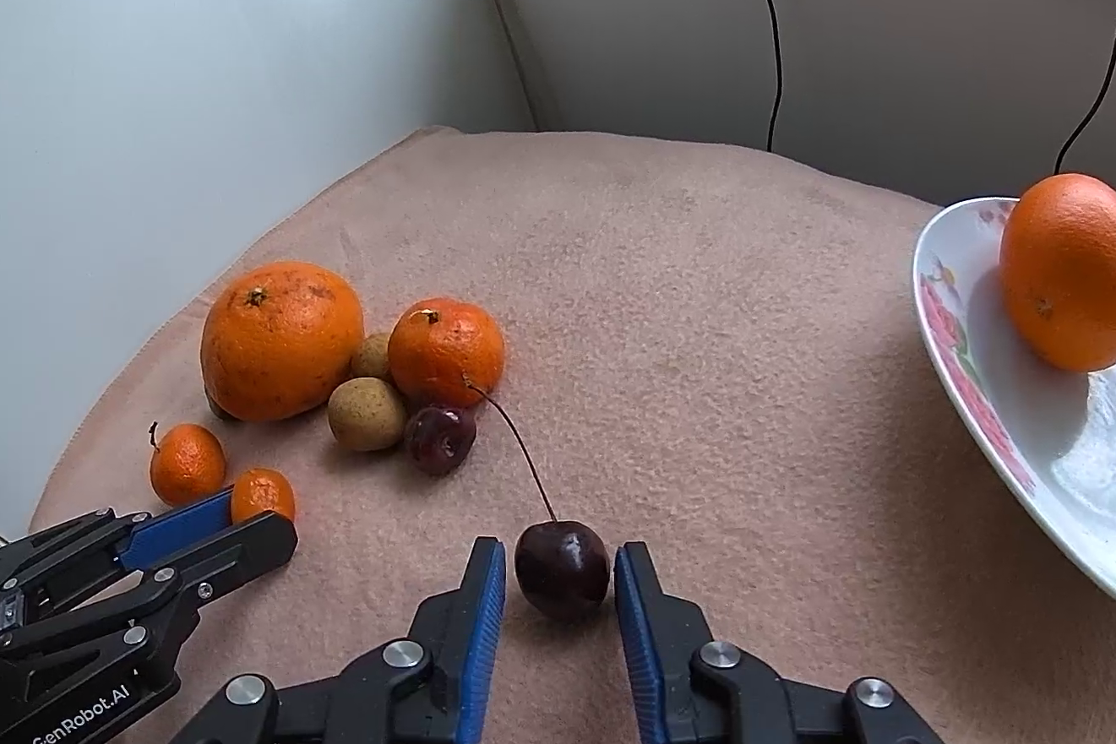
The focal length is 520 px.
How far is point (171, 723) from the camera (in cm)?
12.3
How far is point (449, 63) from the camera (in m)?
0.39
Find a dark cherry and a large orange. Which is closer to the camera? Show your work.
Dark cherry: pixel (560, 560), depth: about 11.6 cm
Large orange: pixel (284, 331), depth: about 17.2 cm
Comparison: 11.6 < 17.2
Closer: dark cherry
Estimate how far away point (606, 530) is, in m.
0.14
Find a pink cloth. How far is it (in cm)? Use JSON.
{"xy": [720, 388], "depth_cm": 15.8}
